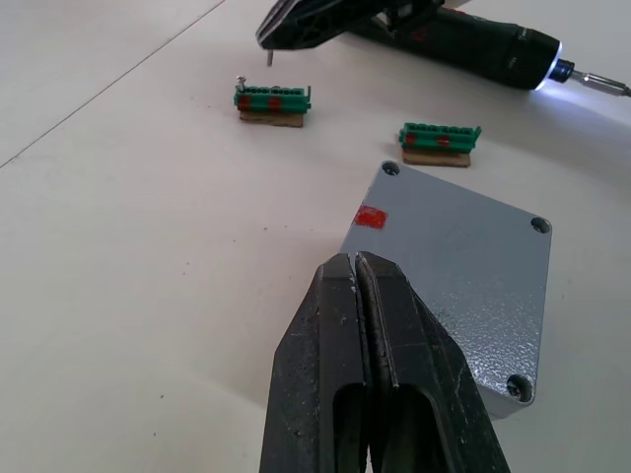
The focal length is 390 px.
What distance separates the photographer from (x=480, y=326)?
0.125 meters

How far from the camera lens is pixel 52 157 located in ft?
0.734

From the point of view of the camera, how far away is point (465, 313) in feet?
0.417

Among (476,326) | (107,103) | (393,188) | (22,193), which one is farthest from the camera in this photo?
(107,103)

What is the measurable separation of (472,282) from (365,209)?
4.6 cm

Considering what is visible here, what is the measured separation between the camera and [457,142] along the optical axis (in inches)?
9.50

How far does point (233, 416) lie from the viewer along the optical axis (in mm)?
152

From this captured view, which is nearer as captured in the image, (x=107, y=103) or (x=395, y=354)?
(x=395, y=354)

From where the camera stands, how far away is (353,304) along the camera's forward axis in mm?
71

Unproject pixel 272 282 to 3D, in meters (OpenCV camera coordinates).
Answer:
(-0.021, 0.023, 0.187)

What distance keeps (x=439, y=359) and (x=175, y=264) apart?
0.155 metres

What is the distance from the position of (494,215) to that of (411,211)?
1.32 inches

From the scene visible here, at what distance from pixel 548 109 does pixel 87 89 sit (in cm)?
33.5

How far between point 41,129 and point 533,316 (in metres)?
0.282

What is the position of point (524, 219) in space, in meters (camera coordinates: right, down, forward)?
(0.082, -0.006, 0.152)

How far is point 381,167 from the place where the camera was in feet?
0.531

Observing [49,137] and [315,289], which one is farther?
[49,137]

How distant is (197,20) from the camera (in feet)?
1.071

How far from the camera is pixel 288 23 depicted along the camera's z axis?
20.1cm

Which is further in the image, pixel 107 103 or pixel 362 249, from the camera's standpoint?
pixel 107 103

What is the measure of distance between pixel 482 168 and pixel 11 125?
299 millimetres

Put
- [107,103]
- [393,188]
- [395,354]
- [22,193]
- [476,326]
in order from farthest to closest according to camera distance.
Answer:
1. [107,103]
2. [22,193]
3. [393,188]
4. [476,326]
5. [395,354]

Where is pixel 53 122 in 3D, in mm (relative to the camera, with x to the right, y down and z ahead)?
(-166, -71, 241)
